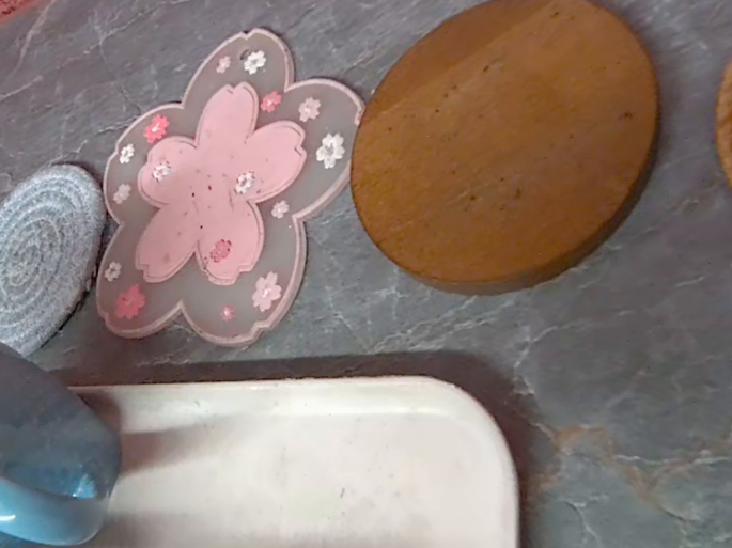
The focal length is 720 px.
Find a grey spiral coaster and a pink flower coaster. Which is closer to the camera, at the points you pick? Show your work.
Grey spiral coaster: pixel (41, 241), depth: about 39.4 cm
Pink flower coaster: pixel (226, 166), depth: about 34.1 cm
Comparison: 34.1 < 39.4
Closer: pink flower coaster
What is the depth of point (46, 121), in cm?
44.5
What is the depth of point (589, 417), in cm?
22.3
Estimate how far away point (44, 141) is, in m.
0.437
